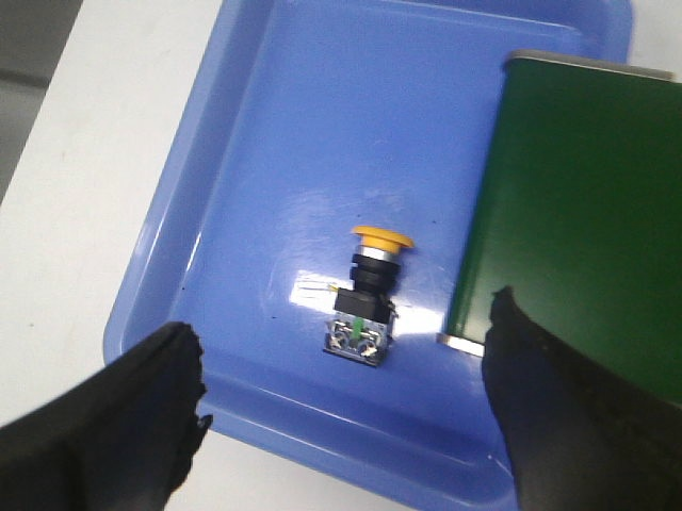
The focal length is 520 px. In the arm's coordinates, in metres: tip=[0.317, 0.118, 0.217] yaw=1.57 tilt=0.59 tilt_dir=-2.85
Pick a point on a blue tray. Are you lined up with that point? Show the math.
Blue tray: pixel (337, 116)
Going straight down, the gripper lands at: (394, 358)
Gap right in the image ≈ -0.039 m
Gap up in the image ≈ 0.155 m
Image right, in the arm's axes = (cos(yaw), sin(yaw)) = (cos(1.57), sin(1.57)) = (0.001, 1.000)
Image up, in the arm's axes = (-sin(yaw), cos(yaw)) = (-1.000, 0.001)
Move = gap right * image right + gap up * image up = -0.039 * (0.001, 1.000) + 0.155 * (-1.000, 0.001) = (-0.155, -0.039) m
Goal = tip + move = (0.317, 0.118) + (-0.155, -0.039) = (0.162, 0.079) m
Length of the move = sqrt((-0.155)^2 + (-0.039)^2) = 0.160 m
Lined up (within 0.02 m)? 0.160 >= 0.02, so no
